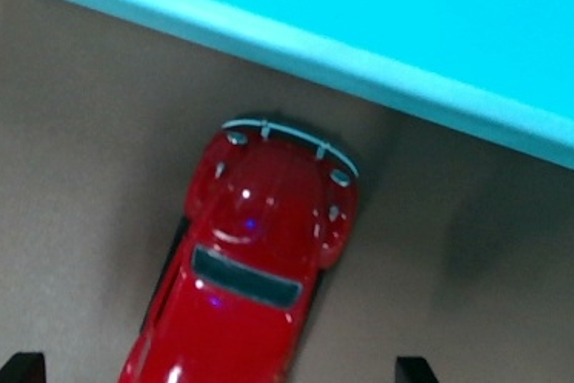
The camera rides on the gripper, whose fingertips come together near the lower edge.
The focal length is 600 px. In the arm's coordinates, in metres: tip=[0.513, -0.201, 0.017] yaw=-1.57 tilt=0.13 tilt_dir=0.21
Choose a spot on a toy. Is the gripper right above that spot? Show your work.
Toy: at (239, 343)
Spot straight below the gripper: (225, 369)
Error right in the picture ~ 0.004 m
Error up in the picture ~ 0.008 m
Picture right, in the arm's axes = (cos(yaw), sin(yaw)) = (cos(-1.57), sin(-1.57)) = (0.001, -1.000)
Picture up, in the arm's axes = (-sin(yaw), cos(yaw)) = (1.000, 0.001)
Move = error right * picture right + error up * picture up = 0.004 * (0.001, -1.000) + 0.008 * (1.000, 0.001) = (0.008, -0.004) m
Target = tip + move = (0.513, -0.201) + (0.008, -0.004) = (0.521, -0.205) m
Length of the move = sqrt(0.008**2 + (-0.004)**2) = 0.009 m
Lined up (within 0.02 m)? 0.009 < 0.02, so yes
